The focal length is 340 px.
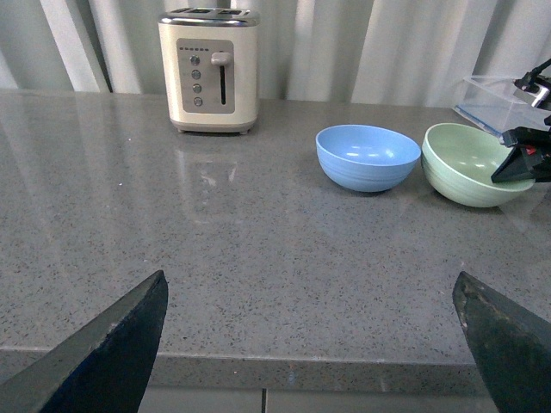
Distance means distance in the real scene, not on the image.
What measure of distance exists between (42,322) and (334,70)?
72.6 centimetres

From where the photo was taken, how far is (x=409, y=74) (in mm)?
776

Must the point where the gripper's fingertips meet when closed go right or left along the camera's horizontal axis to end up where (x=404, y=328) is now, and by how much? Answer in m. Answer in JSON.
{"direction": "right", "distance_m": 0.092}

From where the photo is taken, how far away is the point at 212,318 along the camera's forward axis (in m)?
0.267

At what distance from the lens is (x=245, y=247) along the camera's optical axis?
34.3cm

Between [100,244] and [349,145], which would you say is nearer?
[100,244]

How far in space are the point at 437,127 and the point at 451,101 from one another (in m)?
0.403

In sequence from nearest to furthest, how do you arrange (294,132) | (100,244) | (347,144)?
(100,244) < (347,144) < (294,132)

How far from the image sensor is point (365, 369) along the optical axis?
24.5 cm

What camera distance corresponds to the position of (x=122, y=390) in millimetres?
76

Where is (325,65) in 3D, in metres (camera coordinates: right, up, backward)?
(0.113, 0.325, -0.763)

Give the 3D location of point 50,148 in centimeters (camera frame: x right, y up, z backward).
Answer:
(-35.1, 9.9, -53.1)

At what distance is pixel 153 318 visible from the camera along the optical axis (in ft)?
0.292

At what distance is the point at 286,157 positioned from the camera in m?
0.526

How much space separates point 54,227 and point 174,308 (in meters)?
0.183

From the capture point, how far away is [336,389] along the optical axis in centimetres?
25.5

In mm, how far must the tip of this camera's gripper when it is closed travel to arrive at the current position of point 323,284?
209

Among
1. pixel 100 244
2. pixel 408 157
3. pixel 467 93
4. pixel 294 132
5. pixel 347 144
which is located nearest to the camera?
pixel 100 244

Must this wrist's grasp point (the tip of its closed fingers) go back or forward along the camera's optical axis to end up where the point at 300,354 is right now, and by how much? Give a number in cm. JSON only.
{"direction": "forward", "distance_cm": 14.3}

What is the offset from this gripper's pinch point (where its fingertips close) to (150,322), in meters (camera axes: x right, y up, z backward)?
(-0.041, -0.007, 0.014)

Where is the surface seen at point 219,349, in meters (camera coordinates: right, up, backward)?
(-0.040, -0.099, -0.245)

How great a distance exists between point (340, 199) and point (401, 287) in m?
0.153

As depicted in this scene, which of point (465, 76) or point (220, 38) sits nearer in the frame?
point (220, 38)

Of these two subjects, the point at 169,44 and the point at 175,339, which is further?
the point at 169,44

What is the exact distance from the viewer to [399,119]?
2.370ft

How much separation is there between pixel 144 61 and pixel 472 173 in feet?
2.320

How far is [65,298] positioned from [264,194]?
0.786 ft
